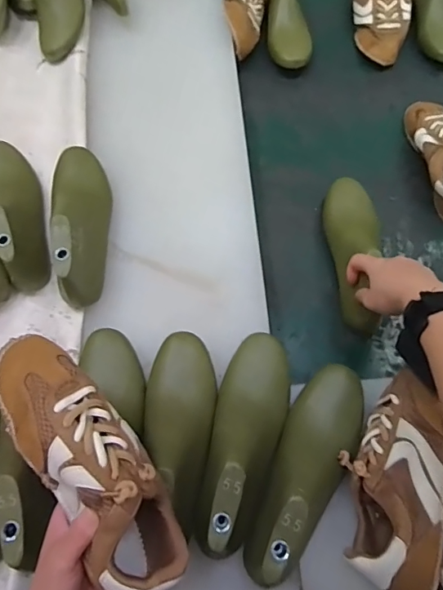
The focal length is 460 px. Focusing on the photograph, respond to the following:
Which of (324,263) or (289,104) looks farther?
(289,104)

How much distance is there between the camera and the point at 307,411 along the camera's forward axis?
0.483 meters

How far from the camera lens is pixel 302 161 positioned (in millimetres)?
724

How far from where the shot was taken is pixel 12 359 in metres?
0.353

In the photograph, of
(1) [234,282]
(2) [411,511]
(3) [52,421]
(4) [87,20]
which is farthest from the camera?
(4) [87,20]

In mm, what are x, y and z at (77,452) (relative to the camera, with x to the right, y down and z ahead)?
(-103, 113, 326)

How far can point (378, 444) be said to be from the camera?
46.0 centimetres

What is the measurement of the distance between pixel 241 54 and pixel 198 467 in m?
0.652

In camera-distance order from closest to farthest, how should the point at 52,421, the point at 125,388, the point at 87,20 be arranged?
the point at 52,421 < the point at 125,388 < the point at 87,20

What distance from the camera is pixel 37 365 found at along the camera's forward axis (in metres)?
0.349

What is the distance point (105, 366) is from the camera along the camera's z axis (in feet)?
1.670

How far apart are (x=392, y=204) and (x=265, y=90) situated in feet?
0.945

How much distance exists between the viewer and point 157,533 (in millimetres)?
384

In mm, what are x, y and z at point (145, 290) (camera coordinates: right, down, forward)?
(-98, -5, 586)

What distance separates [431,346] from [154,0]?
2.396ft

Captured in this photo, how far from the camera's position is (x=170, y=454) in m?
0.441

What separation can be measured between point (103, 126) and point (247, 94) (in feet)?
0.804

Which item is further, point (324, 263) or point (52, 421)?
point (324, 263)

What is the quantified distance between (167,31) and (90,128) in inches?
8.95

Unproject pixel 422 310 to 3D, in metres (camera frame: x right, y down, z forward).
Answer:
(0.181, 0.014, 0.417)

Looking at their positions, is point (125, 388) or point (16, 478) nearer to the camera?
point (16, 478)

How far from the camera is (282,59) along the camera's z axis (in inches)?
30.48

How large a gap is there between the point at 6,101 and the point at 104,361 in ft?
1.600
